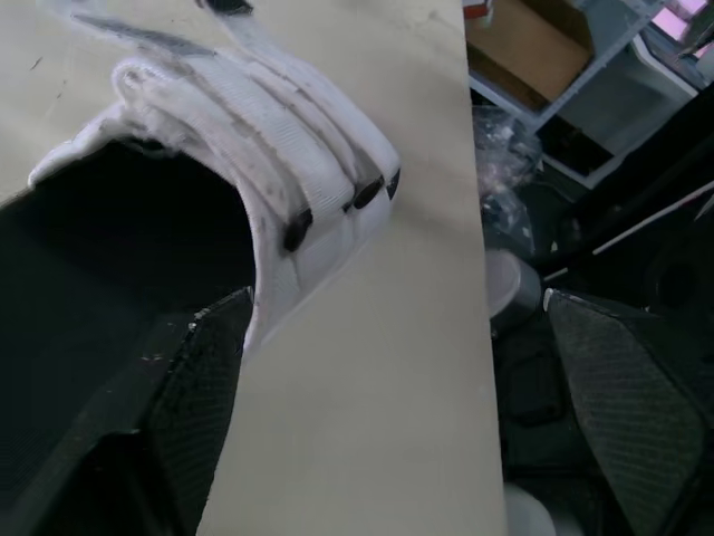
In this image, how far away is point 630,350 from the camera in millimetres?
72

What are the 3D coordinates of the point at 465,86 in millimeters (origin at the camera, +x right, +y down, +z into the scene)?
(86, -146, 352)

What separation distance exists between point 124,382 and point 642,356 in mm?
79

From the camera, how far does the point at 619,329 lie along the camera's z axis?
0.08 metres

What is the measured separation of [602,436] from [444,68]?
329 millimetres

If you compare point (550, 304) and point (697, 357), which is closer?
point (697, 357)

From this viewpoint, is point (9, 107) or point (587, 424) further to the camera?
point (9, 107)

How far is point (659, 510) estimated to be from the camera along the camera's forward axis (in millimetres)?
64

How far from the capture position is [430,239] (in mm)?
238

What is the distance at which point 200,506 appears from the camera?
0.230ft

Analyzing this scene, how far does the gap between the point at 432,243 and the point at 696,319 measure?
171 mm

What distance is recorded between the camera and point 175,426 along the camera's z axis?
0.06m

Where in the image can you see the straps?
[279,169]

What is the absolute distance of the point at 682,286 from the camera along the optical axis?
0.28m

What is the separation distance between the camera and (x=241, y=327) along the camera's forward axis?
95 millimetres

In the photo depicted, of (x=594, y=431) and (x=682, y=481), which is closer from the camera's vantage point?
(x=682, y=481)

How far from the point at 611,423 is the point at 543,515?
1.035 ft

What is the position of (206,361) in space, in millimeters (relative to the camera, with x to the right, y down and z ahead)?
(-26, 16, 73)
